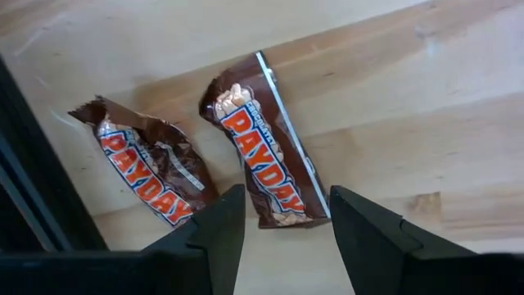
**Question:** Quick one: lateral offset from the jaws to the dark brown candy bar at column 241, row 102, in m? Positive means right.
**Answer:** -0.020

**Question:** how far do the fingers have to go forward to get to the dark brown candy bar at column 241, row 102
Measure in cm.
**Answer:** 2.1

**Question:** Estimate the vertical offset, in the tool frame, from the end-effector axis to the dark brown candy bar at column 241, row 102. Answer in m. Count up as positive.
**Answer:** 0.035

